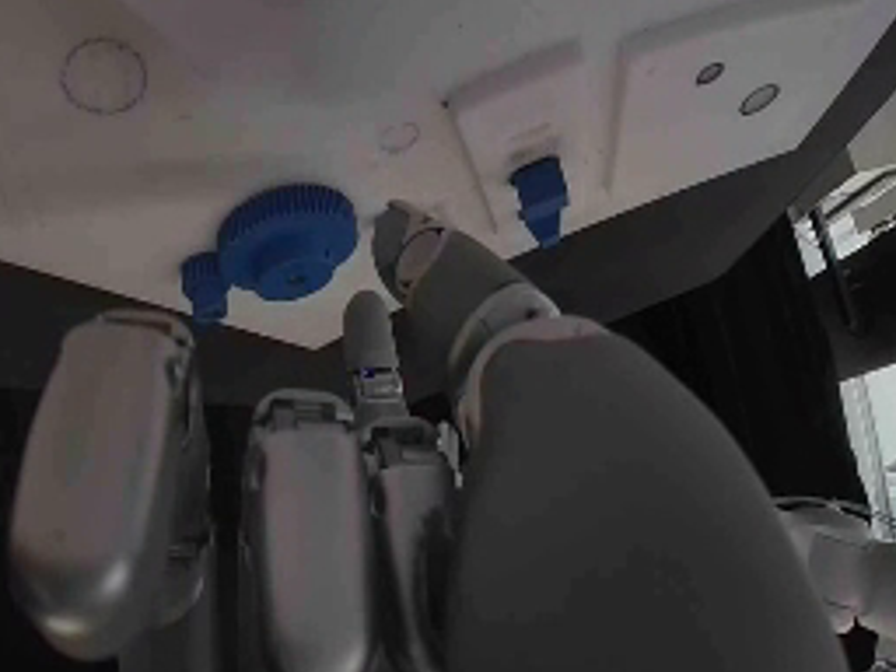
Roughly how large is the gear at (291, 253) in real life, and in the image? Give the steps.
Physical span ≈ 4.3 cm
Edges: (270, 189), (305, 296)
Span in pixels = √((305 − 270)² + (296 − 189)²) = 113 px
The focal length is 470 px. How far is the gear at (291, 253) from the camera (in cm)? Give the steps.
Distance from the camera = focal length × physical span / span in pixels = 470 × 4.3 / 113 = 17.9 cm
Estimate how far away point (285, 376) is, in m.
0.364
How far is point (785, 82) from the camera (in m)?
0.183
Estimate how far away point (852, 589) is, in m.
0.431
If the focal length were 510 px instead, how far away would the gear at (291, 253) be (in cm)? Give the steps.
Distance from the camera = focal length × physical span / span in pixels = 510 × 4.3 / 113 = 19.4 cm
